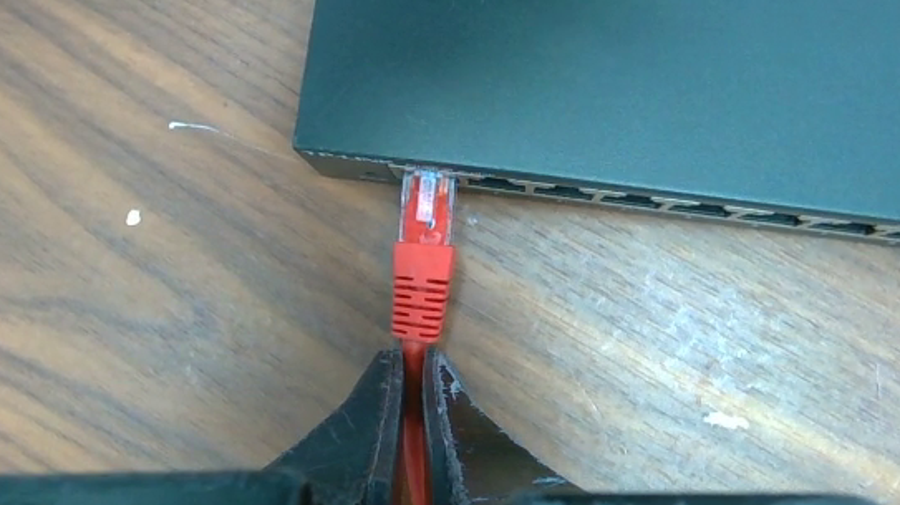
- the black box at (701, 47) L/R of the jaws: Right.
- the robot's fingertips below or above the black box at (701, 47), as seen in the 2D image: Below.
